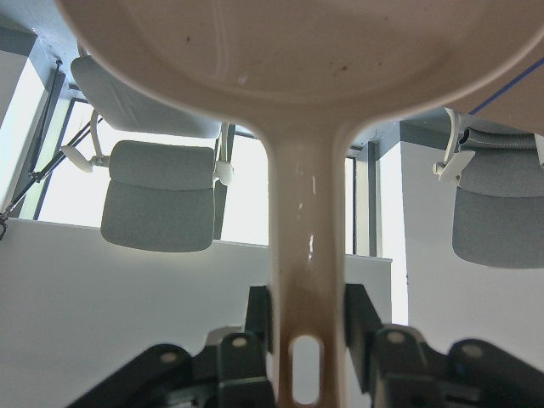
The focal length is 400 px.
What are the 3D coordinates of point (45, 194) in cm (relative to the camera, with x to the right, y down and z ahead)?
(-112.4, -4.2, 191.1)

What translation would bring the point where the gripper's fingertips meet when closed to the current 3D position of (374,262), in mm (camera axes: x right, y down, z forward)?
(457, 251, 1781)

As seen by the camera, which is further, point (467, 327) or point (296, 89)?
point (467, 327)

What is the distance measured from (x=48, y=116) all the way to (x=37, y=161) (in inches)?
8.91

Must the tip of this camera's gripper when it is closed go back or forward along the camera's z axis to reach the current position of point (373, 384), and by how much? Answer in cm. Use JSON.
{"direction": "back", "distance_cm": 4.8}

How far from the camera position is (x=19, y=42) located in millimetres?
1661

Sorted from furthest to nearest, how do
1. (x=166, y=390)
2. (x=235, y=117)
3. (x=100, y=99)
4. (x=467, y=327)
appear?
(x=467, y=327)
(x=100, y=99)
(x=235, y=117)
(x=166, y=390)

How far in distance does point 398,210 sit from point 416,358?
6.478 feet

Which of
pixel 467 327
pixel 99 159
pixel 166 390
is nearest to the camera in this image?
pixel 166 390

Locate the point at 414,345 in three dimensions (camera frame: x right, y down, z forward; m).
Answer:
(0.036, 0.038, 0.104)

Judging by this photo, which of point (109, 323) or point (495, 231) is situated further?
point (109, 323)

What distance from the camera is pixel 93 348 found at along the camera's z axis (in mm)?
1571

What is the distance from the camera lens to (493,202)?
1.39 meters

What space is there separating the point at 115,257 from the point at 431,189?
1520 mm

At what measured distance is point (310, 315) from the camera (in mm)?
143

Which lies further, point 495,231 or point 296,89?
point 495,231

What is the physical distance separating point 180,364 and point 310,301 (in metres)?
0.06

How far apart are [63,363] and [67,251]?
17.32 inches

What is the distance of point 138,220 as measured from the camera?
5.046ft

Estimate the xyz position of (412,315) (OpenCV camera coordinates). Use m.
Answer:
(0.606, 0.510, 1.793)

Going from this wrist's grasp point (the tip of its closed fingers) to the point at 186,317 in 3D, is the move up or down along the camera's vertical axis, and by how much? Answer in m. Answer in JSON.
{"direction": "down", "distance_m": 0.441}

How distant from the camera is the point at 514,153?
4.555 feet

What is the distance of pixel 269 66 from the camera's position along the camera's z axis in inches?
7.50

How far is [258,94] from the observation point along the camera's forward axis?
0.19m

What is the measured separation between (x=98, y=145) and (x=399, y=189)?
1396 mm

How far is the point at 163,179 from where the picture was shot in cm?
156.5

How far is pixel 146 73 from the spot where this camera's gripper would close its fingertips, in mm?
113
